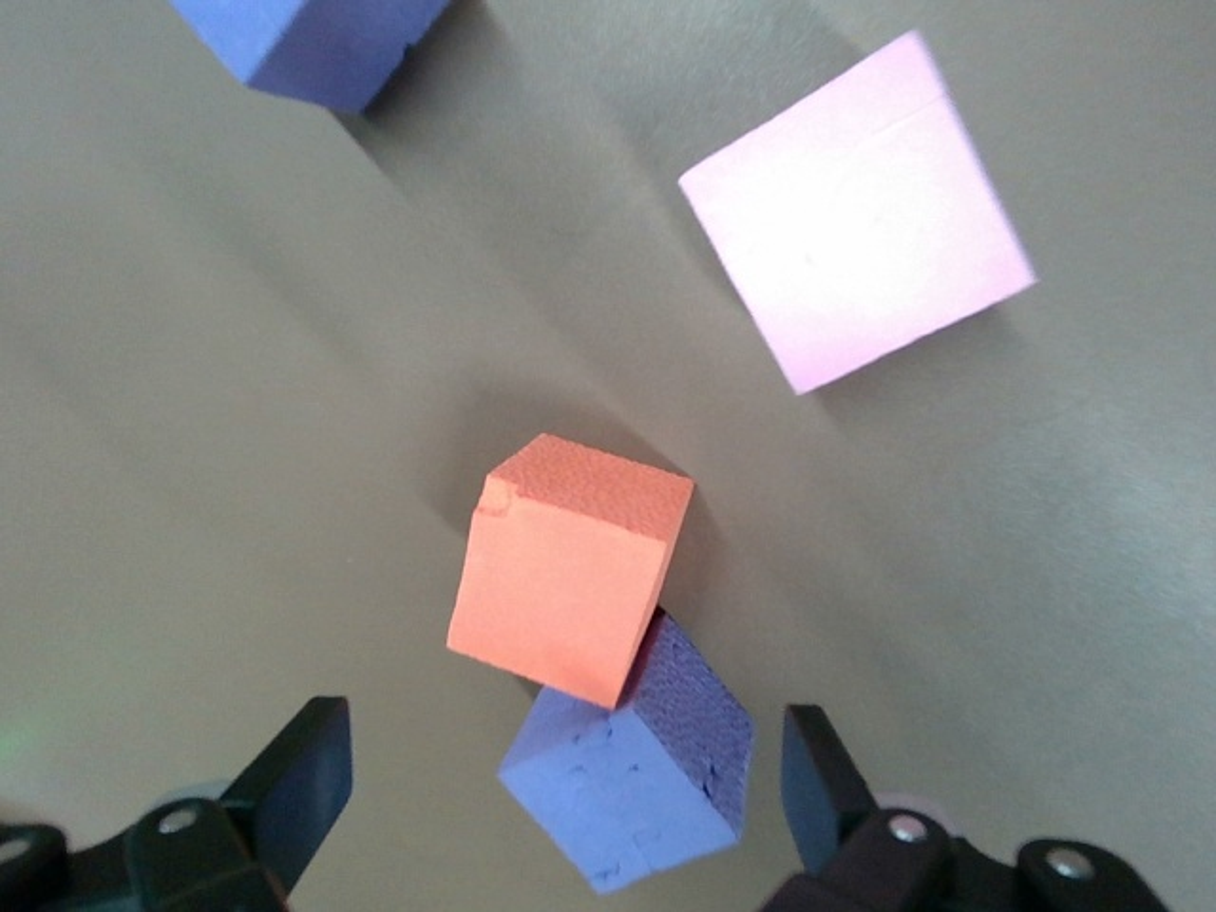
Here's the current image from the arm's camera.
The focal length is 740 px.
Q: Before I do anything, I need to know how wide the orange cube at (x=576, y=523) is.
1: 0.060 metres 2: 0.100 metres 3: 0.036 metres 4: 0.168 metres
A: 1: 0.060 metres
